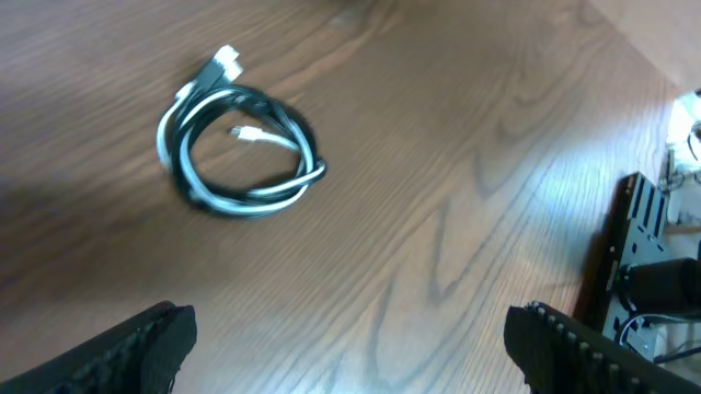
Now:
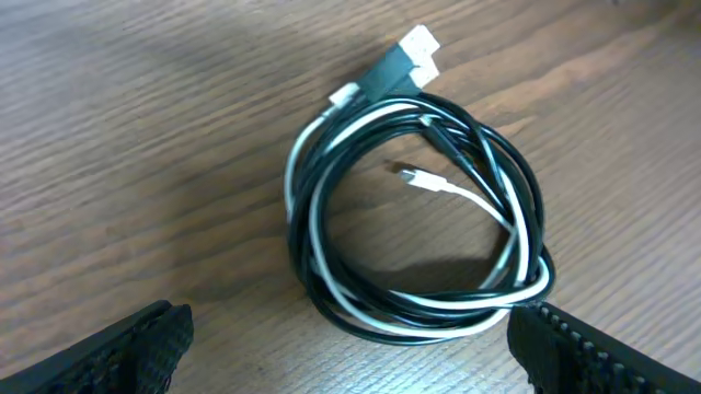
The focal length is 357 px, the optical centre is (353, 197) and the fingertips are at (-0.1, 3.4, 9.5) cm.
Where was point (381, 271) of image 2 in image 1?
[235, 188]
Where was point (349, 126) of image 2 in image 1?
[194, 108]
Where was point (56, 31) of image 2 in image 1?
out of view
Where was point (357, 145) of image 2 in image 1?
[201, 119]
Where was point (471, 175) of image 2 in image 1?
[274, 128]
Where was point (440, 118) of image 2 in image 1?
[249, 98]
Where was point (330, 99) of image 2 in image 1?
[176, 95]
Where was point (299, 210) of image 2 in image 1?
[174, 160]
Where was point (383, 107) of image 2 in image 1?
[212, 95]
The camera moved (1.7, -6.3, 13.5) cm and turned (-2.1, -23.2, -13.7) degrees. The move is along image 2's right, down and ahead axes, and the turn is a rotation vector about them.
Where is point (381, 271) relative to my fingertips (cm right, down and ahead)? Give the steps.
In image 1: (235, 188)
Lens distortion: small
Corrected for the turn = (235, 188) rotated by (2.1, 23.2, 13.7) degrees = (389, 166)
Parallax in y = 166 − 271 = -105 px
Pixels from centre = 166 − 197 = -31 px
Depth = (focal length × move down − pixels from centre × move ahead) ÷ parallax = (357 × (-6.3) − (-31) × 13.5) ÷ (-105) = (-2249.1 − (-418.5)) ÷ (-105) = -1830.6 ÷ (-105) = 17.4 cm
Right of the camera = (x − centre x) × depth ÷ focal length = (381 − 353) × 17.4 ÷ 357 = 1.4 cm
Down from the camera = (y − centre y) × depth ÷ focal length = (271 − 197) × 17.4 ÷ 357 = 3.6 cm
From the fingertips = (right, down, depth) − fingertips = (1.4, 3.6, 17.4) − (-0.1, 3.4, 9.5) = (1.5, 0.2, 7.9) cm
Between the fingers? no
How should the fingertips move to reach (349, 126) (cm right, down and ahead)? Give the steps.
In image 1: (194, 108)
Lens distortion: small
Corrected for the turn = (194, 108) rotated by (2.1, 23.2, 13.7) degrees = (371, 85)
Parallax in y = 85 − 126 = -41 px
Pixels from centre = 85 − 197 = -112 px
Depth = (focal length × move down − pixels from centre × move ahead) ÷ parallax = (357 × (-6.3) − (-112) × 13.5) ÷ (-41) = (-2249.1 − (-1512)) ÷ (-41) = -737.1 ÷ (-41) = 18.0 cm
Right of the camera = (x − centre x) × depth ÷ focal length = (349 − 353) × 18.0 ÷ 357 = -0.2 cm
Down from the camera = (y − centre y) × depth ÷ focal length = (126 − 197) × 18.0 ÷ 357 = -3.6 cm
From the fingertips = (right, down, depth) − fingertips = (-0.2, -3.6, 18.0) − (-0.1, 3.4, 9.5) = (-0.1, -7.0, 8.5) cm
Between the fingers? no
